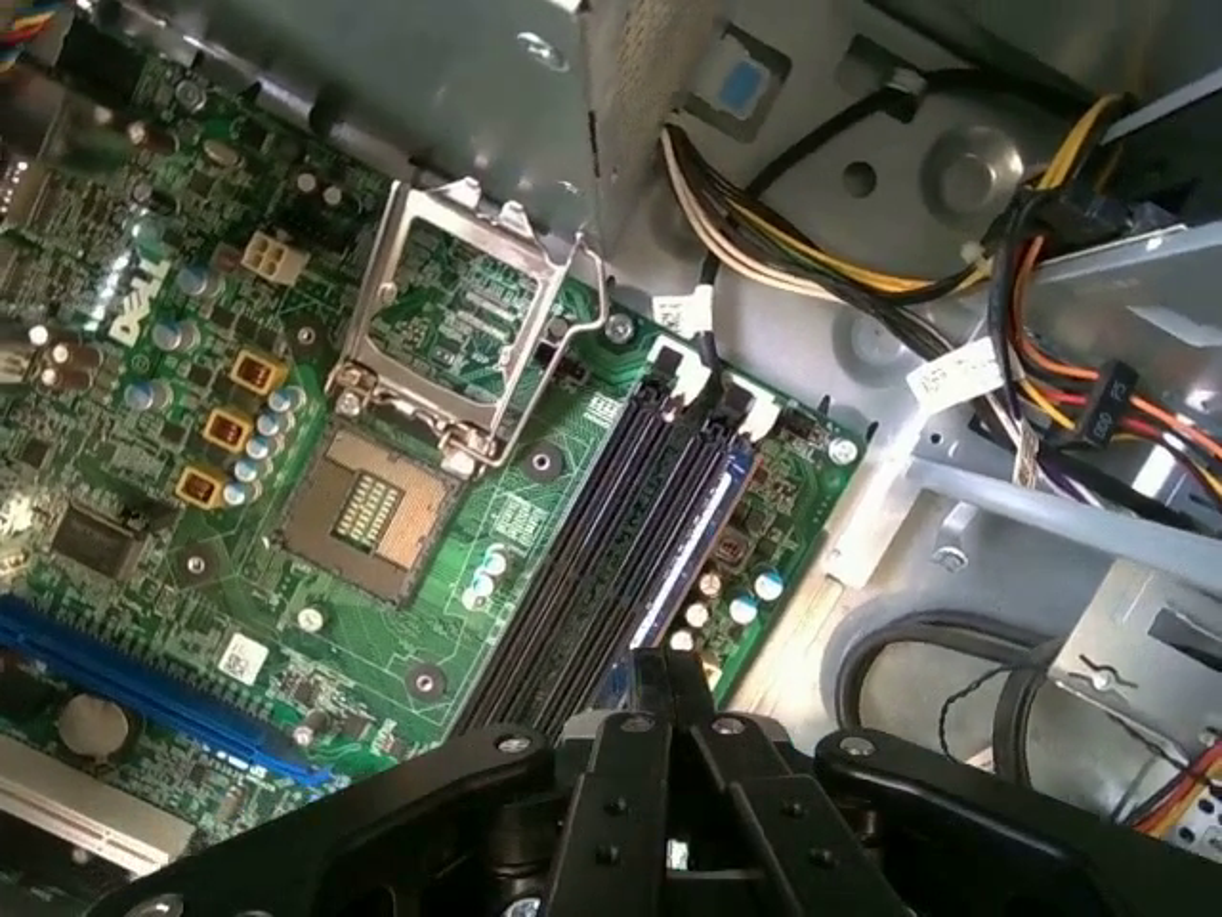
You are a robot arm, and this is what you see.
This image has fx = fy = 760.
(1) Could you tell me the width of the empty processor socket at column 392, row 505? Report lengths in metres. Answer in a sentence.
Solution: The estimated width of the empty processor socket at column 392, row 505 is 0.040 metres.
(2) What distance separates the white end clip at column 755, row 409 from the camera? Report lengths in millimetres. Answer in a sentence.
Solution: The white end clip at column 755, row 409 sits 196 millimetres from the camera.
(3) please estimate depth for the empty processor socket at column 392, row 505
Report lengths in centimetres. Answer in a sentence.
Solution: The camera sees the empty processor socket at column 392, row 505 at a depth of 21.7 centimetres.
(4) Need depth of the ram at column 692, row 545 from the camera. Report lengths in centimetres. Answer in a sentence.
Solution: Measured from the camera, the ram at column 692, row 545 is 20.4 centimetres away.
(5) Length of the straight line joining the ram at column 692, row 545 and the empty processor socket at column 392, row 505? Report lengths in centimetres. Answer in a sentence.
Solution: Going straight from the ram at column 692, row 545 to the empty processor socket at column 392, row 505 covers 8.6 centimetres.
